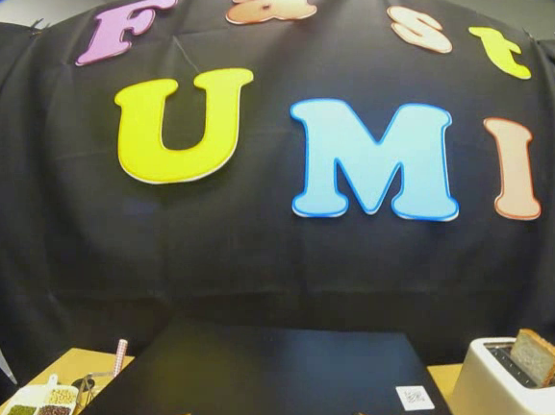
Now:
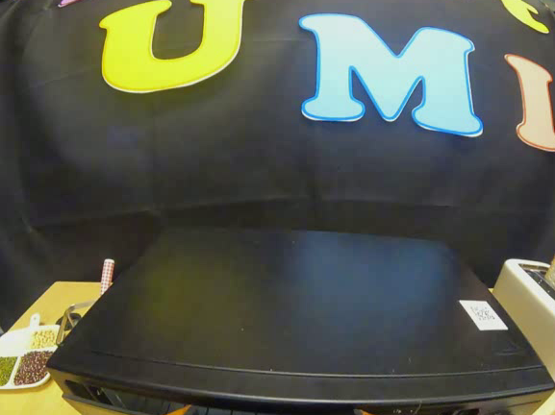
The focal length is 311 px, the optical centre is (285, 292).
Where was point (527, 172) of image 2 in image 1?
[506, 245]
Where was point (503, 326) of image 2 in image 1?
[431, 405]
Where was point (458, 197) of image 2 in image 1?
[437, 280]
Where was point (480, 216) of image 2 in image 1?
[460, 295]
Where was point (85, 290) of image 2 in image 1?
[99, 360]
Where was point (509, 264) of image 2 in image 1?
[474, 345]
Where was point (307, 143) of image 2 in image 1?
[297, 239]
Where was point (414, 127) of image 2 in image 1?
[393, 217]
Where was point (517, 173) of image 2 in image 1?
[495, 248]
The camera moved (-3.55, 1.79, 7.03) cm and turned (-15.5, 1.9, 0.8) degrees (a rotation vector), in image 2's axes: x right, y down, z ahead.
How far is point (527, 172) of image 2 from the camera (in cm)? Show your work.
Same point in image 1: (506, 245)
Lens distortion: too large to triangulate
Depth by eye ≈ 46.1 cm
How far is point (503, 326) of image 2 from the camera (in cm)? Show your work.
Same point in image 1: (431, 405)
Lens distortion: too large to triangulate
Depth by eye ≈ 18.1 cm
